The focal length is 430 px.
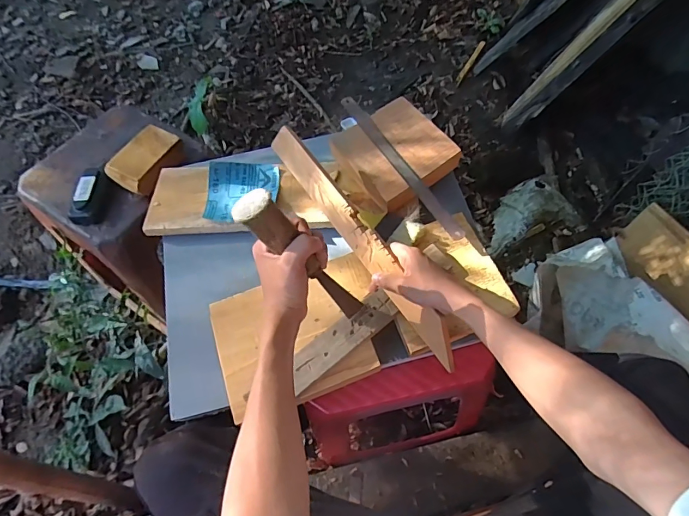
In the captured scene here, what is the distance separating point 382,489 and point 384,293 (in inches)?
16.45

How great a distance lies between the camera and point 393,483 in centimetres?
75.5

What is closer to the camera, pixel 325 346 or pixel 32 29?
pixel 325 346

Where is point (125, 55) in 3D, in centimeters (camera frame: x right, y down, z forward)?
(-77.1, -71.7, 157.5)

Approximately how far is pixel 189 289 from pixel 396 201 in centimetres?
32.9

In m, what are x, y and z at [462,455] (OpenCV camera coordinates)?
(0.215, 0.359, 0.762)

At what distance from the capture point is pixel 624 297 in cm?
77.6

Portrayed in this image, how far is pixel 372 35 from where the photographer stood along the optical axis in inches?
60.65

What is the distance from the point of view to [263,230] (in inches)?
15.59

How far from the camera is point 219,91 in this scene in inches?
56.37

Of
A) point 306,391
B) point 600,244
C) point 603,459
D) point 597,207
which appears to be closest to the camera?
point 603,459

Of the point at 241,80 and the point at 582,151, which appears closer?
the point at 582,151

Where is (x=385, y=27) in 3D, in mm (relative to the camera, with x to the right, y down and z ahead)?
(152, -844, 1556)

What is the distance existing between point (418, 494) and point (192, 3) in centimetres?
182.6

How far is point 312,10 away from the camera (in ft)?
5.26

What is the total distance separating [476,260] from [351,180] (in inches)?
8.98

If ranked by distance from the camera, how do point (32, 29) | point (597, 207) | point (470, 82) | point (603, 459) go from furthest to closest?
point (32, 29)
point (470, 82)
point (597, 207)
point (603, 459)

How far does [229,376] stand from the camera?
53.6 cm

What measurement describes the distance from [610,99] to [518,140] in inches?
14.20

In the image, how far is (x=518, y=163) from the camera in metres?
1.26

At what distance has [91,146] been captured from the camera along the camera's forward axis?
0.81 meters

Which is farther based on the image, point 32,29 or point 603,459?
point 32,29

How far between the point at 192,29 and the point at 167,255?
1309 millimetres
